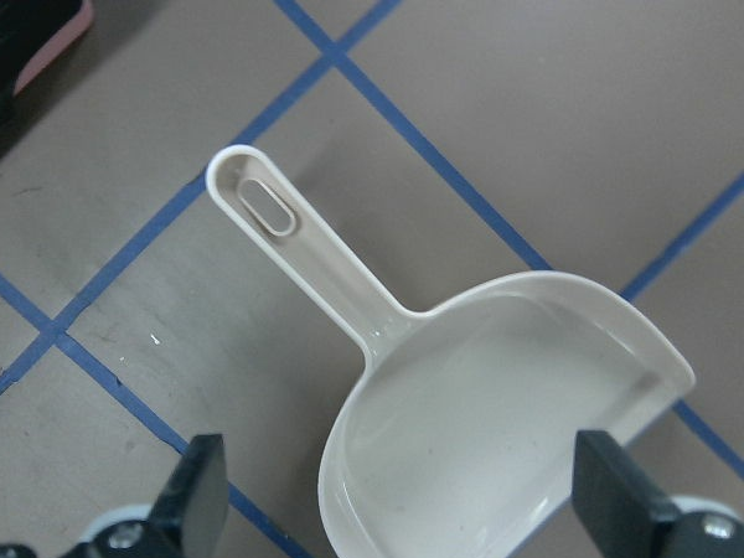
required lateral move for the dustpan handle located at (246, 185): Left
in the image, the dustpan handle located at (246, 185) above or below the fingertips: Above
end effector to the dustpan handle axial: 8.2 in
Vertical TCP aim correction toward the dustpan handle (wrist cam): Up
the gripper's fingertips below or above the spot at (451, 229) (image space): Below
